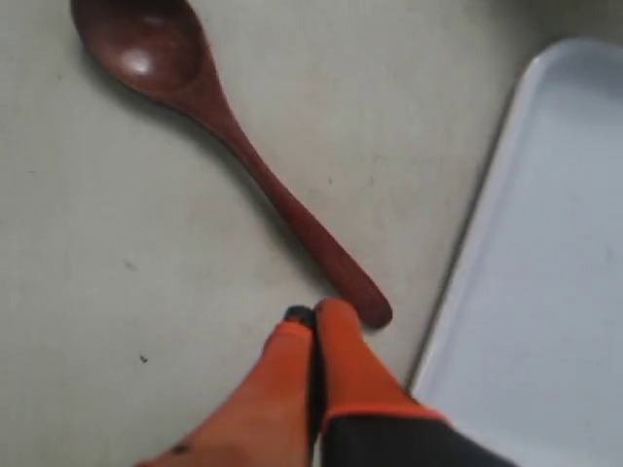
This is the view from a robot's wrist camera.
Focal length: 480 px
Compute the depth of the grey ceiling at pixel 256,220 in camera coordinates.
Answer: not in the image
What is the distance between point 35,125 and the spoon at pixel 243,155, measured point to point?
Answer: 3.1 in
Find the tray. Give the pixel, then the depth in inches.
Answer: 544,281, 8.7 in
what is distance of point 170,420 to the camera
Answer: 7.9 in
